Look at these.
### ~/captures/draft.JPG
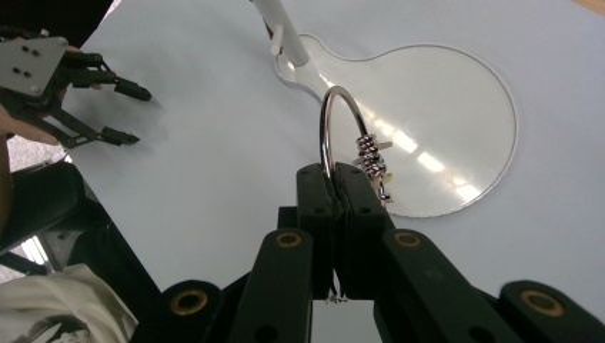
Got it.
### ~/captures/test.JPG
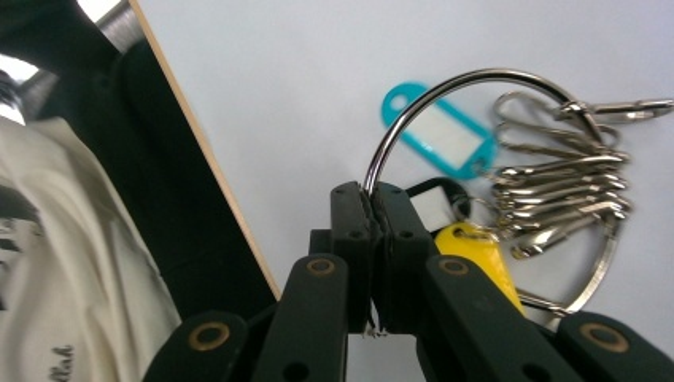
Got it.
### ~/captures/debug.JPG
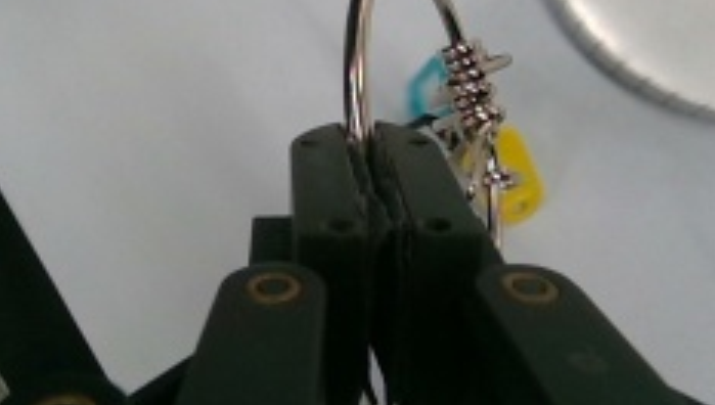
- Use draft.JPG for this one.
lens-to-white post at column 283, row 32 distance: 269 mm
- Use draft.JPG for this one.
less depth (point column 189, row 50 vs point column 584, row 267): point column 584, row 267
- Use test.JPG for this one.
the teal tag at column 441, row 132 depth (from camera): 131 mm
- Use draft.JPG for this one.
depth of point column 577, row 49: 276 mm
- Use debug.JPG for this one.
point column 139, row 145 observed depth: 293 mm
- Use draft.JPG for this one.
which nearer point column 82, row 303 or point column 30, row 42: point column 30, row 42
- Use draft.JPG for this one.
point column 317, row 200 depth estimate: 86 mm
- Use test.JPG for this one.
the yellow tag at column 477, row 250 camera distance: 90 mm
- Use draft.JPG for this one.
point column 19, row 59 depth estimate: 282 mm
